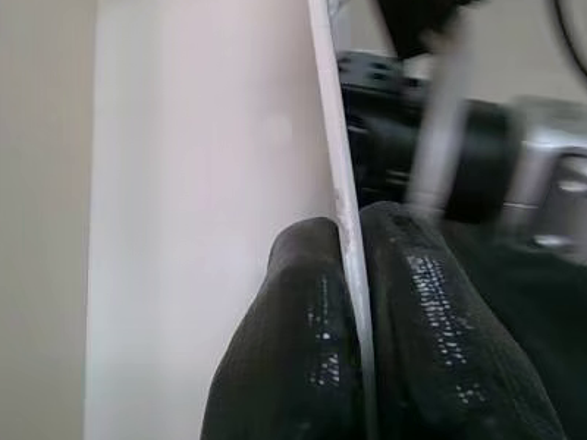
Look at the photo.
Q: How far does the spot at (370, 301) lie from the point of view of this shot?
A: Roughly 73 millimetres from the viewpoint.
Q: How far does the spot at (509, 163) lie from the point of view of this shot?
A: Roughly 225 millimetres from the viewpoint.
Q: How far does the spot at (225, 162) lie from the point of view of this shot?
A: Roughly 157 millimetres from the viewpoint.
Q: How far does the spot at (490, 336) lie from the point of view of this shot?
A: Roughly 64 millimetres from the viewpoint.
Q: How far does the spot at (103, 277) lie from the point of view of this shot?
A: Roughly 149 millimetres from the viewpoint.
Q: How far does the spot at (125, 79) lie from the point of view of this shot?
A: Roughly 170 millimetres from the viewpoint.
